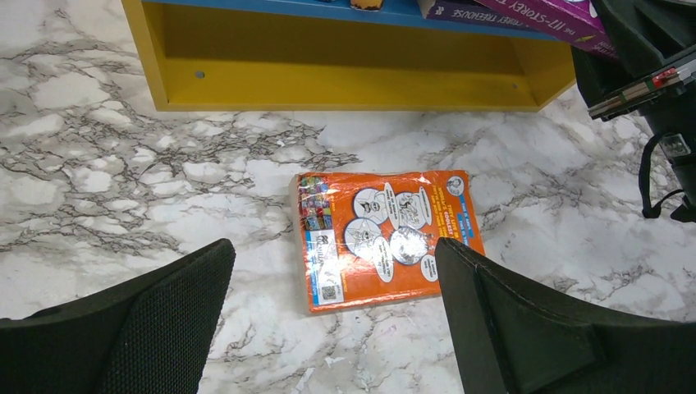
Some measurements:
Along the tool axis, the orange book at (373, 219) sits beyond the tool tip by 13 cm.
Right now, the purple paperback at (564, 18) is 25 cm from the gripper tips.
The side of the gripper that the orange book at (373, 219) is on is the right.
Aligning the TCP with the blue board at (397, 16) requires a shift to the right.
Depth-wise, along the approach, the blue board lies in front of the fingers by 23 cm.
